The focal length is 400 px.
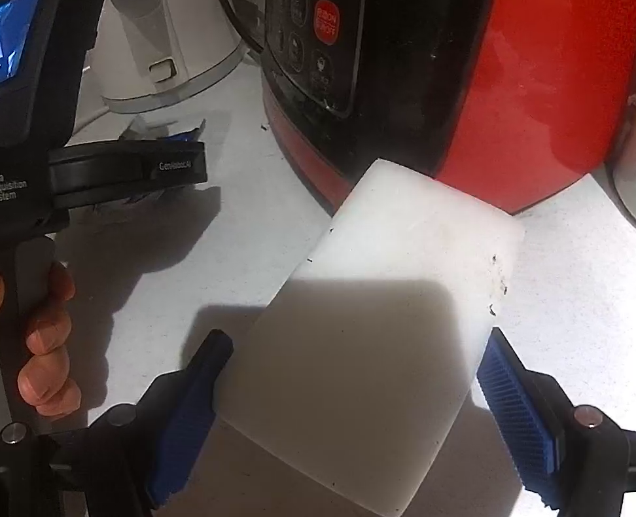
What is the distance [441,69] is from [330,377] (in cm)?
10.4

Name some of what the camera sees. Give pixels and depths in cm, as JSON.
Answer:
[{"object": "white block", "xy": [373, 324], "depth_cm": 10.5}]

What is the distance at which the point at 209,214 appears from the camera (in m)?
0.224

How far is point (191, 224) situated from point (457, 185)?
0.475ft

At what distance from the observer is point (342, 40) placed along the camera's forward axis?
138mm

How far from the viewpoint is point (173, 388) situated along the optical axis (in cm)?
8.7

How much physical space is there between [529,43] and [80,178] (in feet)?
0.527

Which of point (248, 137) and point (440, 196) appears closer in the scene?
point (440, 196)

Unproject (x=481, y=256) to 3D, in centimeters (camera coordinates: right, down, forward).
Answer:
(4.9, 0.0, 11.3)

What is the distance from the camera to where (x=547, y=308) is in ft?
0.538

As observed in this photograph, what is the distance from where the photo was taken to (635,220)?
0.597 feet

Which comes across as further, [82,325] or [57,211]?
[82,325]

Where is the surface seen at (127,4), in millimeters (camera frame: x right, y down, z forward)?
(-125, -156, 197)

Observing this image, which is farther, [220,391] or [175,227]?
[175,227]

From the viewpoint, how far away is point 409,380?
0.324 ft

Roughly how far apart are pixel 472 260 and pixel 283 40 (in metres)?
0.147

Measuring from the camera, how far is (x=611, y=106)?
0.517 ft

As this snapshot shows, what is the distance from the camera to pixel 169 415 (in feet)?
0.257
